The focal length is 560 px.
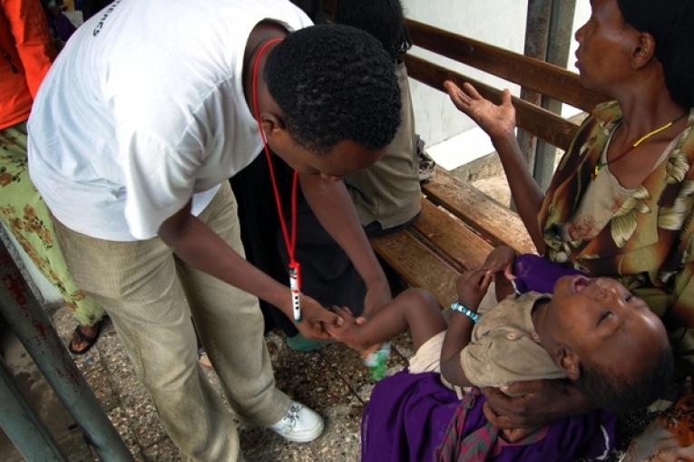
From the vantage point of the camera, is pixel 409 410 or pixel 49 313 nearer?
pixel 409 410

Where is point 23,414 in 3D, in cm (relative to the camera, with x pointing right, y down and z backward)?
(-69, 39, -120)

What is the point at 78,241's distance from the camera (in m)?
1.50

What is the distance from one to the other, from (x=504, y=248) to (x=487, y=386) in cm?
48

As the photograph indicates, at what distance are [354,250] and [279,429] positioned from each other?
907 millimetres

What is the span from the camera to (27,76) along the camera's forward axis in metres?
2.11

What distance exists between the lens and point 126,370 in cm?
256

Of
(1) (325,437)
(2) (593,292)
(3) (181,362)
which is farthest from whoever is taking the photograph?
(1) (325,437)

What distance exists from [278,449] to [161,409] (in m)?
0.61

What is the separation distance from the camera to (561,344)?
1164mm

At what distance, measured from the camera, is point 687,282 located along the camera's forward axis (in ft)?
3.79

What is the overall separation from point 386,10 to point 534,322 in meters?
1.37

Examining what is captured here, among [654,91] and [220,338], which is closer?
[654,91]

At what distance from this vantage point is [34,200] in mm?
2189

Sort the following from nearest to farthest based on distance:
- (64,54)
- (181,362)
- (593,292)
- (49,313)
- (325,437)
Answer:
(593,292) → (64,54) → (181,362) → (325,437) → (49,313)

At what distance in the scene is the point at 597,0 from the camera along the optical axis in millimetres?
1198

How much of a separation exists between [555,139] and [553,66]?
26cm

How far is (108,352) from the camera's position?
2.66 metres

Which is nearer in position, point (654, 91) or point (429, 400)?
point (654, 91)

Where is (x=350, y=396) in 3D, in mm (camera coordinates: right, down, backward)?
(15, 698, -2363)

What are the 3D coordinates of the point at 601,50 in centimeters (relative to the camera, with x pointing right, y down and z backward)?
(54, -38, -118)

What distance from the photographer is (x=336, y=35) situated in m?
1.01

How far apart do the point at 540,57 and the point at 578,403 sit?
1643 millimetres
